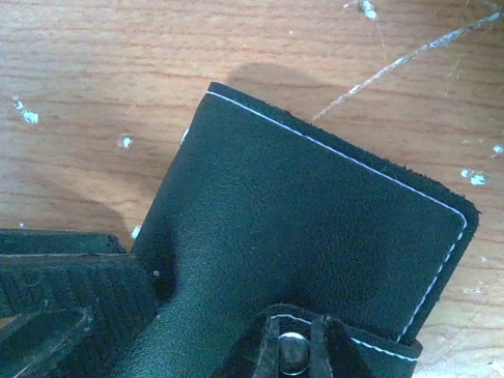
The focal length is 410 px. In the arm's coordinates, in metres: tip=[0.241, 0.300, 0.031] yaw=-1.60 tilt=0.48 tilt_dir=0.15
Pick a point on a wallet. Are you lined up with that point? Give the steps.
Wallet: at (274, 215)
Going straight down, the gripper lands at: (299, 331)
Error right in the image ≈ -0.006 m
Error up in the image ≈ 0.028 m
Image right, in the arm's axes = (cos(yaw), sin(yaw)) = (cos(-1.60), sin(-1.60)) = (-0.029, -1.000)
Image up, in the arm's axes = (-sin(yaw), cos(yaw)) = (1.000, -0.029)
Move = error right · image right + error up · image up = -0.006 · (-0.029, -1.000) + 0.028 · (1.000, -0.029) = (0.028, 0.005) m
New position = tip + move = (0.241, 0.300) + (0.028, 0.005) = (0.269, 0.305) m
Distance to move = √(0.028² + 0.005²) = 0.028 m
Lined up (within 0.02 m)? 0.028 ≥ 0.02, so no
